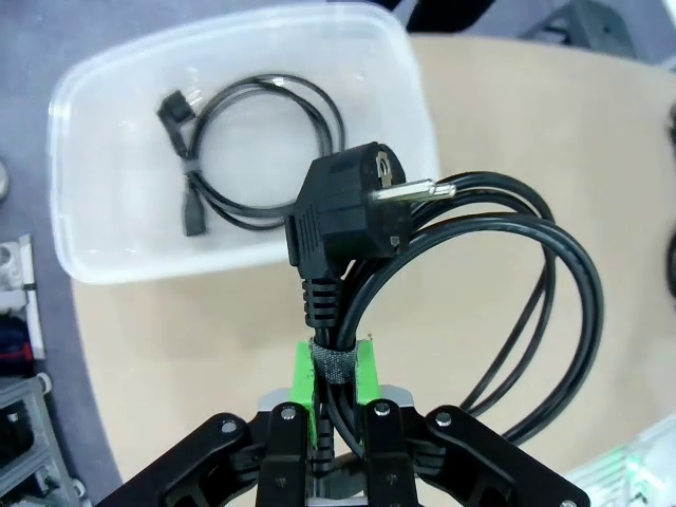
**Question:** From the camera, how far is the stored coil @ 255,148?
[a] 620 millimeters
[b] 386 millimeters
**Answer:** b

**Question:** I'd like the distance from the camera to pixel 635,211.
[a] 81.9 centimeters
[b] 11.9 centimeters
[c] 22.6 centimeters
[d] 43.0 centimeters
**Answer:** d

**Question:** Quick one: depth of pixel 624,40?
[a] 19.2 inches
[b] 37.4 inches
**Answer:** b

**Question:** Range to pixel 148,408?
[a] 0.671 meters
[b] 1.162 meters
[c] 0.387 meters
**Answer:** c

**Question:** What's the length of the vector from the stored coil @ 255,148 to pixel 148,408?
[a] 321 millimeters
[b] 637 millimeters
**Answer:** a

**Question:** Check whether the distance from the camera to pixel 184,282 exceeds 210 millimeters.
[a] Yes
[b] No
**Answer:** a

